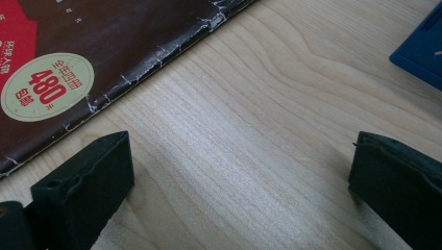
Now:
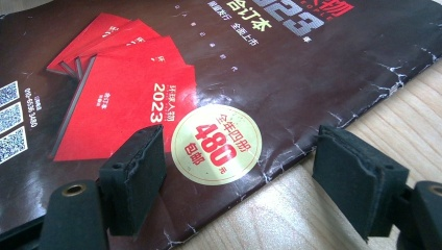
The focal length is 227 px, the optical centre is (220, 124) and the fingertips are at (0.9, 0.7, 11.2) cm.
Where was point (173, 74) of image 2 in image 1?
[13, 31]
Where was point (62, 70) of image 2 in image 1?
out of view
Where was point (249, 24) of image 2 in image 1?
out of view
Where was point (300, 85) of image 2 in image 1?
[138, 27]
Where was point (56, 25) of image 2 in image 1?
out of view
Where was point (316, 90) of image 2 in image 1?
[150, 29]
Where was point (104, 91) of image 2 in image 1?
out of view
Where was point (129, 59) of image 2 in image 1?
out of view
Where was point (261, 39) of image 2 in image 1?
out of view
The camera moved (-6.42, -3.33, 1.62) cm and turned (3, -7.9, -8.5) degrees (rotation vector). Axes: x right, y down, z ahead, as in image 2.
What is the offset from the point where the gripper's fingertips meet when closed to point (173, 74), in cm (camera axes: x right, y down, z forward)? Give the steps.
Same point in image 1: (13, 31)
Lens distortion: small
Corrected for the turn = (13, 31) rotated by (-3, 7.9, 8.5) degrees = (80, 29)
Shift in x = 80 - 173 = -93 px
Pixels from centre = 80 - 220 = -140 px
Depth = (focal length * move right - pixels from centre * move ahead) / shift = (227 * (-6.42) - (-140) * 1.62) / (-93) = (-1457.34 - (-226.8)) / (-93) = -1230.54 / (-93) = 13.2 cm
Right of the camera = (x - centre x) * depth / focal length = (173 - 220) * 13.2 / 227 = -2.7 cm
Down from the camera = (y - centre y) * depth / focal length = (74 - 124) * 13.2 / 227 = -2.9 cm
Offset = (right, down, depth) - fingertips = (-2.7, -2.9, 13.2) - (0.9, 0.7, 11.2) = (-3.6, -3.6, 2.0) cm
Between the fingers? no
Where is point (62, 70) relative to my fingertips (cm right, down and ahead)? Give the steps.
Same point in image 1: out of view, so can't triangulate
Depth by eye: about 13.7 cm
Right of the camera: about -9.7 cm
Down from the camera: about -3.3 cm
Offset = (right, down, depth) - fingertips = (-9.7, -3.3, 13.7) - (0.9, 0.7, 11.2) = (-10.6, -4.0, 2.5) cm
Between the fingers? no
